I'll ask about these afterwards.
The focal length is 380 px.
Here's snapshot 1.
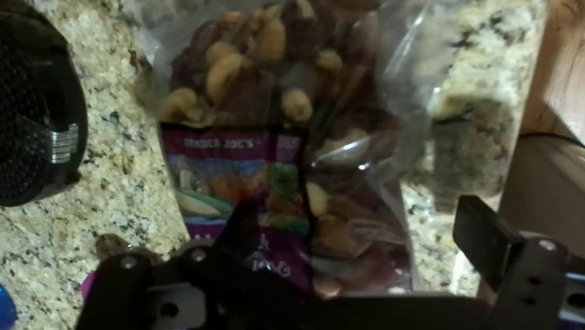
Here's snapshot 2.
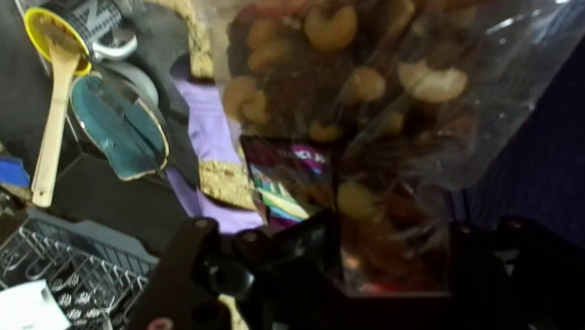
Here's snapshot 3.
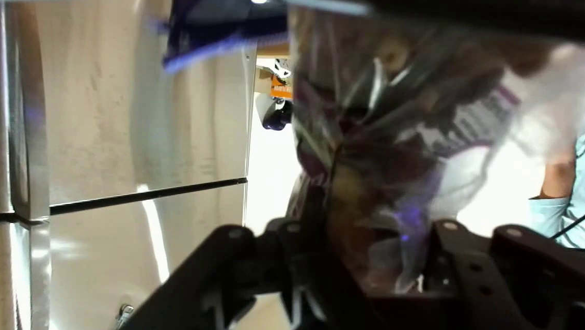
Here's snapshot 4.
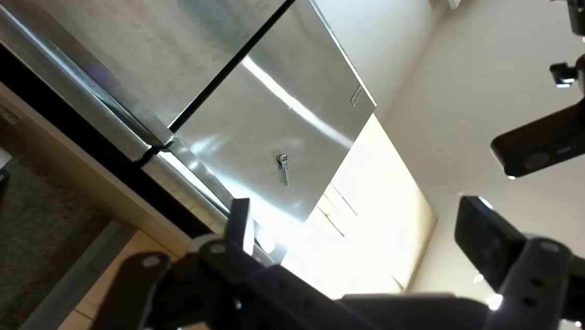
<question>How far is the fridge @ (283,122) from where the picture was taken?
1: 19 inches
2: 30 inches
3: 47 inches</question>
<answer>3: 47 inches</answer>
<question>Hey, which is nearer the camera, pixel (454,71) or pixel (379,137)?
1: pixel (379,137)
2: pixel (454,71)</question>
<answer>1: pixel (379,137)</answer>
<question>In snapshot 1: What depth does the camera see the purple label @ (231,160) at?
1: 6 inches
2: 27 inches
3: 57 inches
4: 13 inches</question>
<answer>1: 6 inches</answer>
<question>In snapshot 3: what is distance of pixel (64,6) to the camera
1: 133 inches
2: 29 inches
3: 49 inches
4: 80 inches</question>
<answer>2: 29 inches</answer>
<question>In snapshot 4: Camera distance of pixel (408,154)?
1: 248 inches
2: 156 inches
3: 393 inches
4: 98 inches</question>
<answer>4: 98 inches</answer>
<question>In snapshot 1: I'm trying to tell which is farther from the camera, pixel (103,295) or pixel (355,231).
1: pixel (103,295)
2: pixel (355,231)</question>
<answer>2: pixel (355,231)</answer>
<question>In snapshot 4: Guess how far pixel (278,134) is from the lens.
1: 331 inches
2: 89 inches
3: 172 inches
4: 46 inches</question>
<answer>4: 46 inches</answer>
